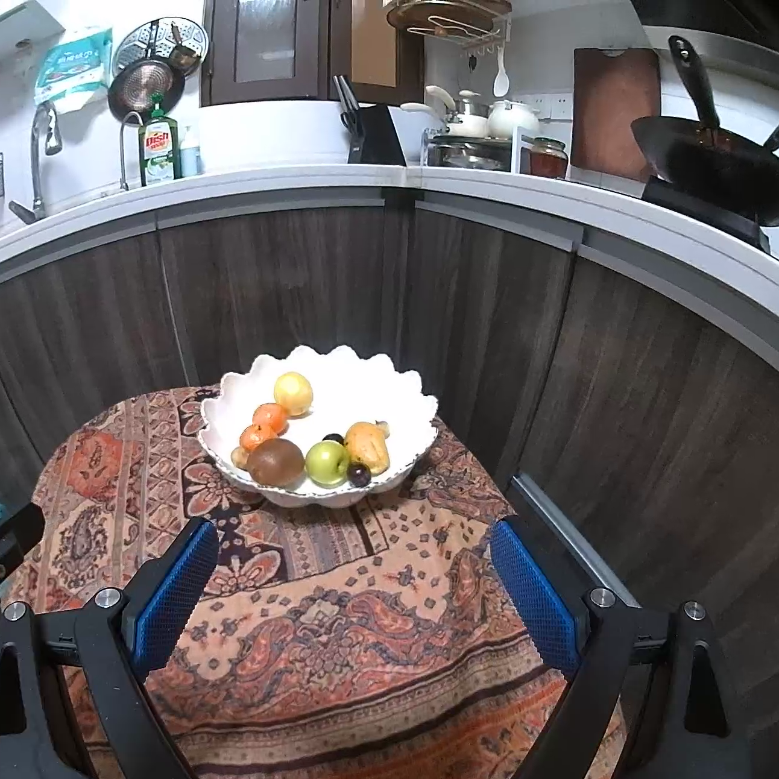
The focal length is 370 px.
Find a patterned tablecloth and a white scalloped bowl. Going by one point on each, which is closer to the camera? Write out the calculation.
Patterned tablecloth: pixel (348, 627), depth ≈ 28.8 cm
White scalloped bowl: pixel (412, 404), depth ≈ 47.3 cm
Comparison: 28.8 < 47.3
Closer to the camera: patterned tablecloth
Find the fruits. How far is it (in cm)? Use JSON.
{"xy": [327, 462], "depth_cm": 39.6}
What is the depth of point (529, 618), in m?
0.08
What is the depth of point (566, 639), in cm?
5.9
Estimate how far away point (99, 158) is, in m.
0.69
